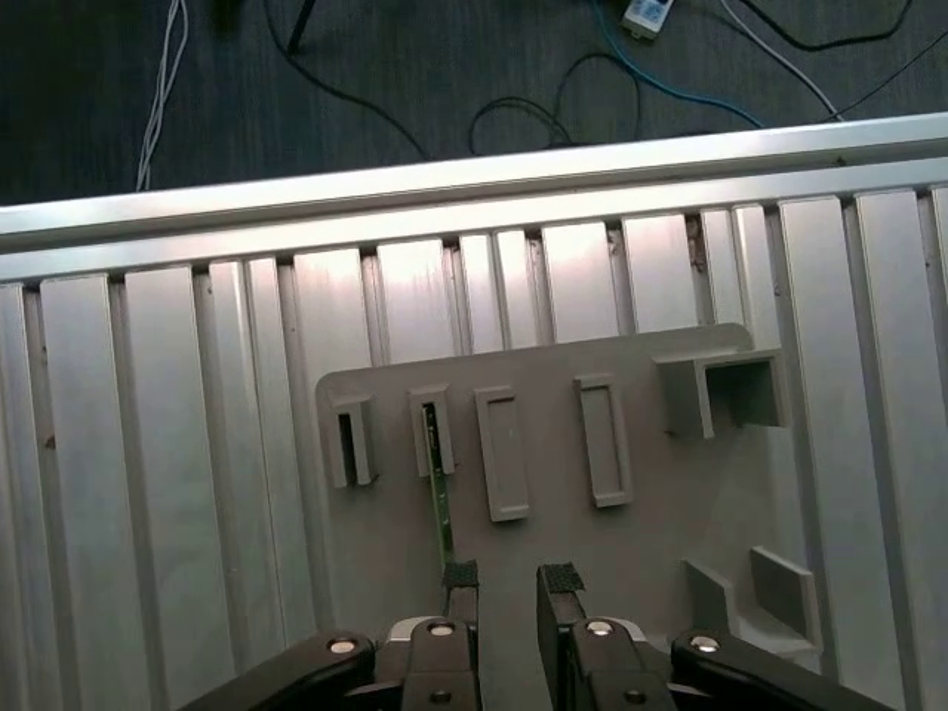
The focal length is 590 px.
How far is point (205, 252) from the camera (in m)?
0.276
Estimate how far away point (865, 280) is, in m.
0.292
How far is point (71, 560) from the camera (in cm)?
26.9
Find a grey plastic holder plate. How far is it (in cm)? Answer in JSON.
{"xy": [573, 470], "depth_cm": 27.2}
